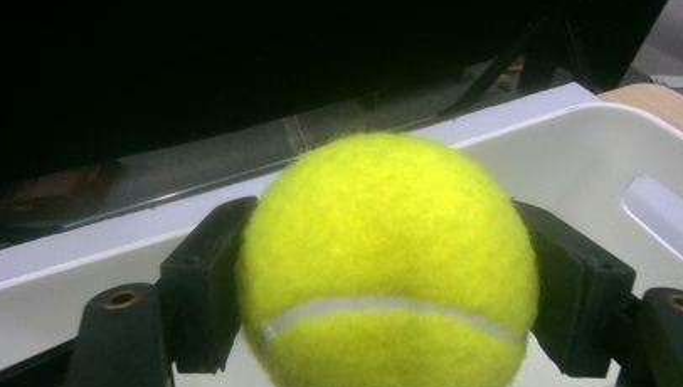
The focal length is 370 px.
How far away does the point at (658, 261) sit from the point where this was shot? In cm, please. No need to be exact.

16 cm.

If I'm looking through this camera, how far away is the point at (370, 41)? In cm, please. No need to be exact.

104 cm.

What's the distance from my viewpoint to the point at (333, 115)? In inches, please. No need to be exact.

58 in.

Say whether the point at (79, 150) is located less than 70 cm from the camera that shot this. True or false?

False.

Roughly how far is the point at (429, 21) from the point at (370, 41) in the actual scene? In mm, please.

183 mm.

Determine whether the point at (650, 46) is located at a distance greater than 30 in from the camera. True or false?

True.

